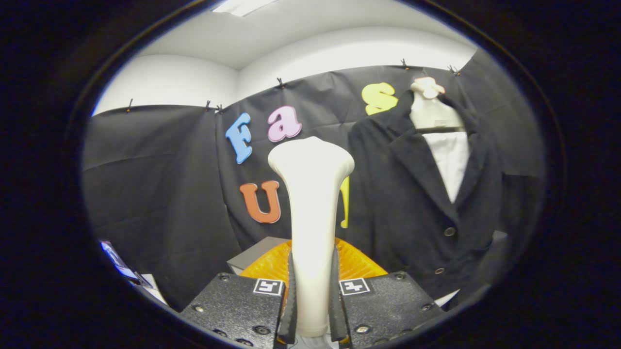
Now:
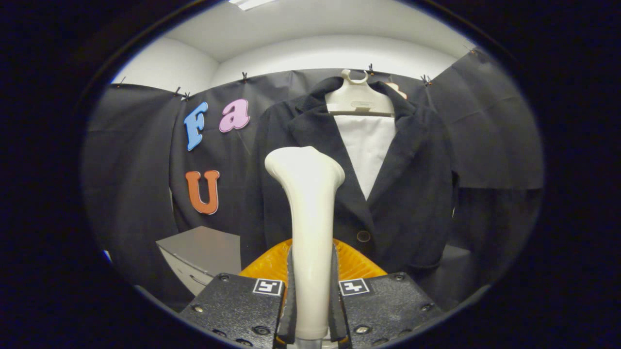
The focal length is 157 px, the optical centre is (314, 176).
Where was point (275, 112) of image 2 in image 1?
[367, 131]
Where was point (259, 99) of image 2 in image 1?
[304, 104]
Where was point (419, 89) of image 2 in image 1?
[451, 80]
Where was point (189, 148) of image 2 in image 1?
[239, 161]
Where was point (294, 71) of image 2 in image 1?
[332, 72]
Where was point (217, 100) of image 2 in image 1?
[257, 110]
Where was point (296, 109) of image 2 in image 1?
[390, 129]
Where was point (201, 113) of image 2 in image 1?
[244, 125]
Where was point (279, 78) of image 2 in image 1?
[320, 80]
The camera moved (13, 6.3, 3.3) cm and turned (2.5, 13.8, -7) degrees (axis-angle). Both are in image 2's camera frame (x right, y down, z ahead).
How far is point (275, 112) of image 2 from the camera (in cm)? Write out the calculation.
Match in image 1: (367, 131)
Lens distortion: too large to triangulate
Depth by eye ≈ 28.2 cm
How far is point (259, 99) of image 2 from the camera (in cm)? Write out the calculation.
Match in image 1: (304, 104)
Lens distortion: too large to triangulate
Depth by eye ≈ 72.4 cm
